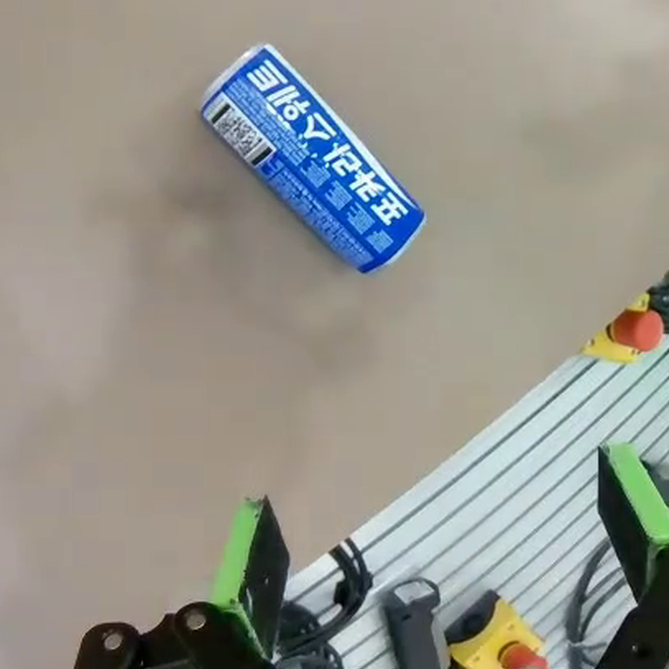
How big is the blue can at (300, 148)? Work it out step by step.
Actual size ~ 14.2 cm
Opposite edges: (227, 70), (399, 253)
Size in the image = sqrt((399 - 227)**2 + (253 - 70)**2) = 251 px
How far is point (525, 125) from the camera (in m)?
0.427
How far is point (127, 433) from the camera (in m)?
0.304
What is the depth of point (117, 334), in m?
0.299
